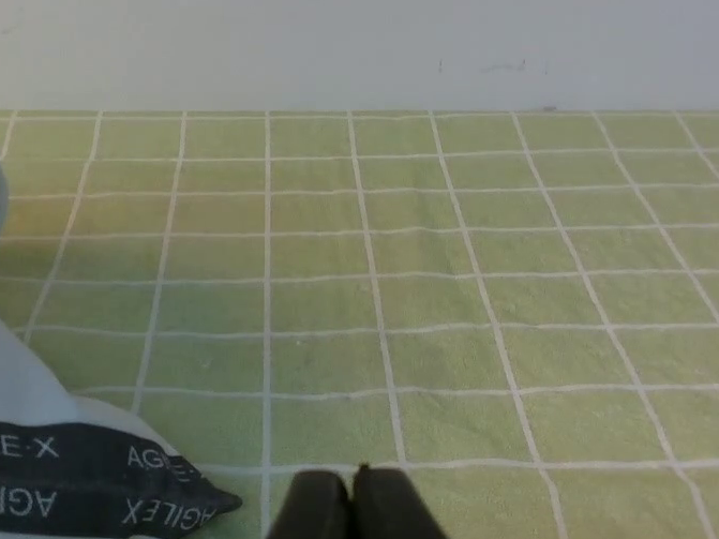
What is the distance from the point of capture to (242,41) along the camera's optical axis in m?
0.53

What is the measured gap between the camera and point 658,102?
1.845 feet

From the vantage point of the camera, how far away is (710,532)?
0.340ft

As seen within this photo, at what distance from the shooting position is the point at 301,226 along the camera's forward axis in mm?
454

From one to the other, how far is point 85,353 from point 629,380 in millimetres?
209

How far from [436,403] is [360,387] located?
0.03m

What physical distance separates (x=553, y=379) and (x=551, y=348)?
0.02 metres

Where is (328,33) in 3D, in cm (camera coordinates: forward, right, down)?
(52.7, -1.7, -12.7)

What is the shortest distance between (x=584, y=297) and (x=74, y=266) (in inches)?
8.70

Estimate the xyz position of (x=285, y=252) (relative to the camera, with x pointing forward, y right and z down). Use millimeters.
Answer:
(437, -33, -8)

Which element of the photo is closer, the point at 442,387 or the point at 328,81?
the point at 442,387

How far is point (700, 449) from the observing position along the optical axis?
34.5 cm

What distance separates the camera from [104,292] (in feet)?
1.34

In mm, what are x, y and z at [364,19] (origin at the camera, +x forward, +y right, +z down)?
(522, 3, -134)

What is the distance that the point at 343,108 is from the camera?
0.55 m

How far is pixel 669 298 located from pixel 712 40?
19.1 cm

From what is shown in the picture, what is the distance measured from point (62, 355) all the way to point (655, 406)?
22.4 centimetres

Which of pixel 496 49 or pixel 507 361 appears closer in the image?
pixel 507 361

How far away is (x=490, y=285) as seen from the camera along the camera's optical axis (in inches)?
16.54

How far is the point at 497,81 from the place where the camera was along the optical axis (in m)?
0.55

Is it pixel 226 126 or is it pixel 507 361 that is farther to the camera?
pixel 226 126
